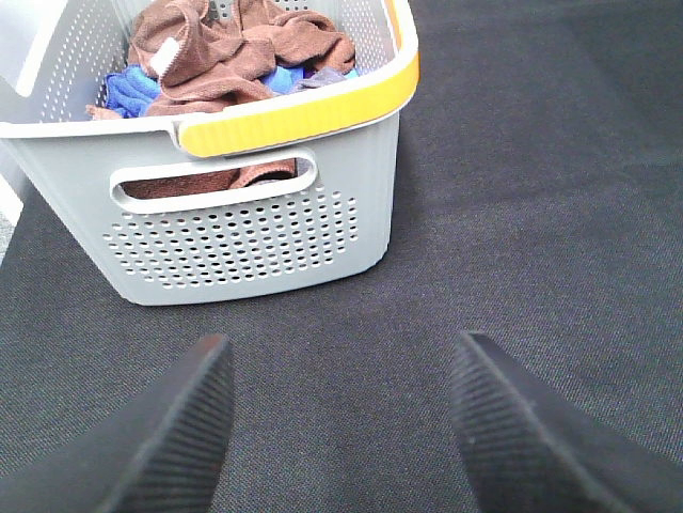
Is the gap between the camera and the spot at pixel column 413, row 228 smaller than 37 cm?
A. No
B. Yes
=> A. No
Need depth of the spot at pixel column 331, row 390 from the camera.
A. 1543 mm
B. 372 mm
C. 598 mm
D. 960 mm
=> B. 372 mm
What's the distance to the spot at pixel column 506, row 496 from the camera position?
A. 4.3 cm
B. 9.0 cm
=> B. 9.0 cm
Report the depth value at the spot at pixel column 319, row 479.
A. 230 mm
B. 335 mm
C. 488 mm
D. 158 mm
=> B. 335 mm
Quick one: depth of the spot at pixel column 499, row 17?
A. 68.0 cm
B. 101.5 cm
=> A. 68.0 cm
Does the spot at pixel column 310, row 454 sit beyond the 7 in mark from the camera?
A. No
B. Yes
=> B. Yes
